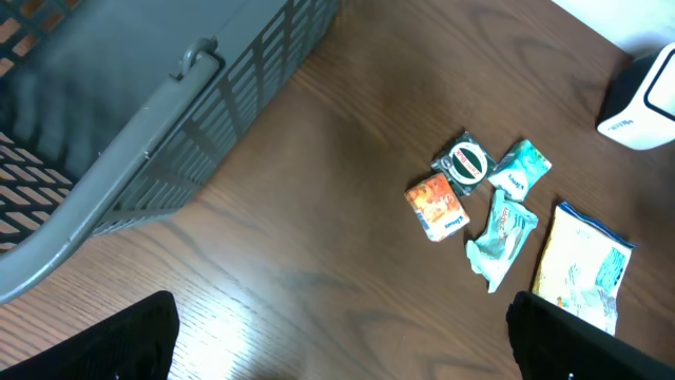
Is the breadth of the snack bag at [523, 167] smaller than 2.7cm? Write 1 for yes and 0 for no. 0
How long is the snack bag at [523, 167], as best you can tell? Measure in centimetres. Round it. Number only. 7
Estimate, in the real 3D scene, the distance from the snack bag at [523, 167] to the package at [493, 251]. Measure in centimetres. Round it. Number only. 12
